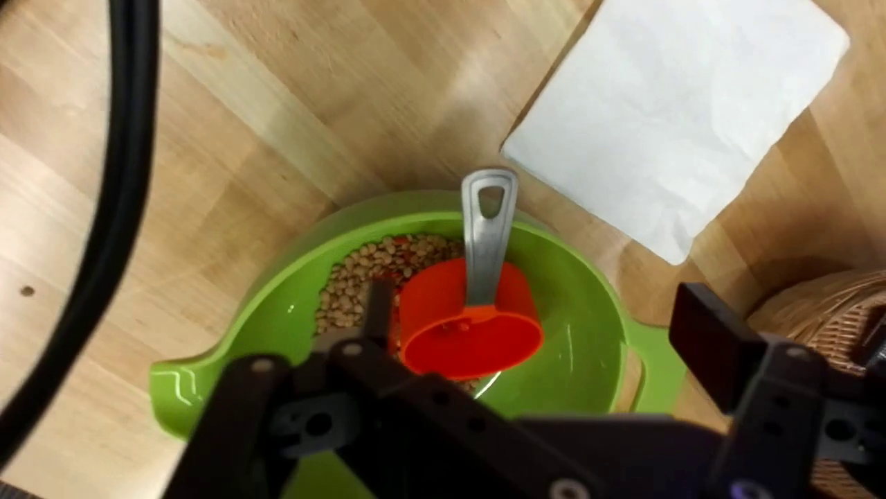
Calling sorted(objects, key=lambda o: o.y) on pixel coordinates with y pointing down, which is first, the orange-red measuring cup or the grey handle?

The grey handle

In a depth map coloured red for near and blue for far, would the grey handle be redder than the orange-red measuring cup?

Yes

